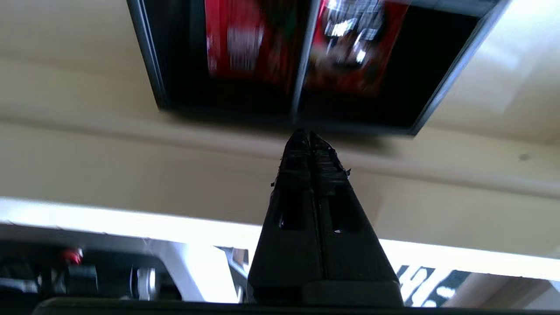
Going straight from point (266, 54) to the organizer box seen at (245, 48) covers 1.5 cm.
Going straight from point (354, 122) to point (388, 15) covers 7.4 cm.
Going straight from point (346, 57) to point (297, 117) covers 6.0 cm.
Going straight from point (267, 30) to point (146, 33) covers 7.8 cm.
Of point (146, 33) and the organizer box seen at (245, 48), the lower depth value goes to point (146, 33).
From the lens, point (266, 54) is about 19.7 cm away.
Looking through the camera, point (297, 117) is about 18.5 cm away.
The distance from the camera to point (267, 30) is 18.9 cm.
